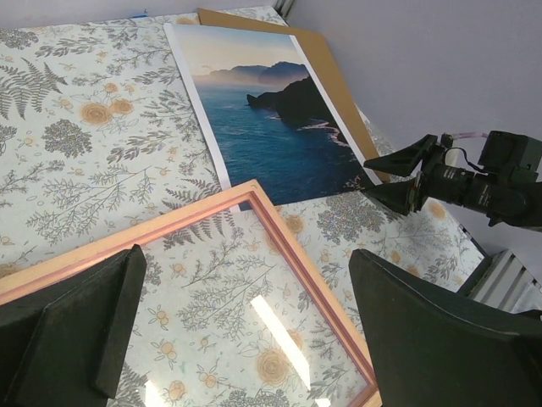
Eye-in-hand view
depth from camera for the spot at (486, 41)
64.7 centimetres.
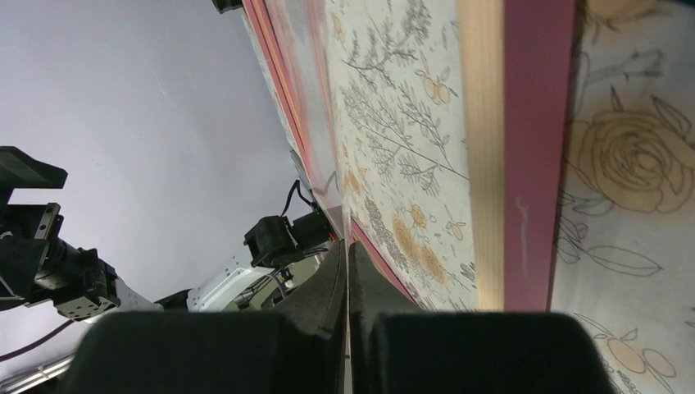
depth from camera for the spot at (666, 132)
7.4 centimetres.
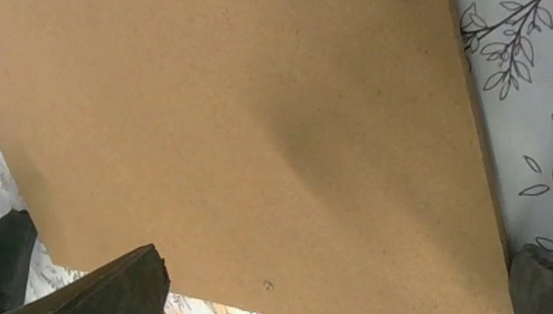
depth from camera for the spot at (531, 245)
13.4 centimetres.
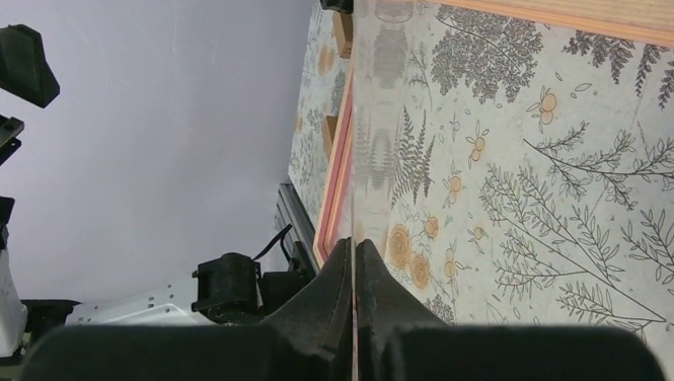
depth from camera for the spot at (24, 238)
80.0 centimetres.
